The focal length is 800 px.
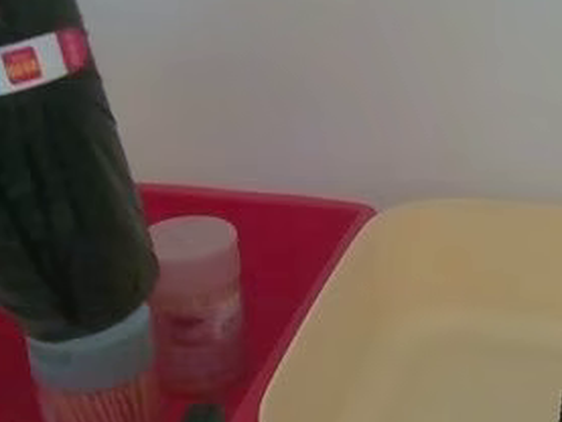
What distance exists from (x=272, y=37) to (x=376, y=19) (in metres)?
0.065

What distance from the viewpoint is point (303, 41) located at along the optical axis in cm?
47.7

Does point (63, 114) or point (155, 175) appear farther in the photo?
point (155, 175)

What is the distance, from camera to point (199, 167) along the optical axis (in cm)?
54.0

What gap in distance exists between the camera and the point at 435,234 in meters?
0.429

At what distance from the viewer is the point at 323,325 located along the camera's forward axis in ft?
1.111

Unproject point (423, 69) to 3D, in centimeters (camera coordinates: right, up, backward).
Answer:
(8.2, 8.1, -45.9)

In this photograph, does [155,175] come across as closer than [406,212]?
No

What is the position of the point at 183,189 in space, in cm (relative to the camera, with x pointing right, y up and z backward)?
(-5.7, 1.2, -48.7)

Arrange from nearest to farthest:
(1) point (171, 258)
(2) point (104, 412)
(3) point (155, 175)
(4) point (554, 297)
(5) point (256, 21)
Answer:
1. (2) point (104, 412)
2. (1) point (171, 258)
3. (4) point (554, 297)
4. (5) point (256, 21)
5. (3) point (155, 175)

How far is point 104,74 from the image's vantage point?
53.4 centimetres

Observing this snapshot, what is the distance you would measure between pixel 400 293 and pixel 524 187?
106mm

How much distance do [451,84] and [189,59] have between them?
164 mm

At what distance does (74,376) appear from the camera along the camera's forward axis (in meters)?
0.307

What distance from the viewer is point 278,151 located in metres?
0.514

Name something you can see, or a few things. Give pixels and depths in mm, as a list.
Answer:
- garbage bag [13,143]: 193 mm

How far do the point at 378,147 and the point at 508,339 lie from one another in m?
0.142

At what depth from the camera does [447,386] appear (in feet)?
1.302
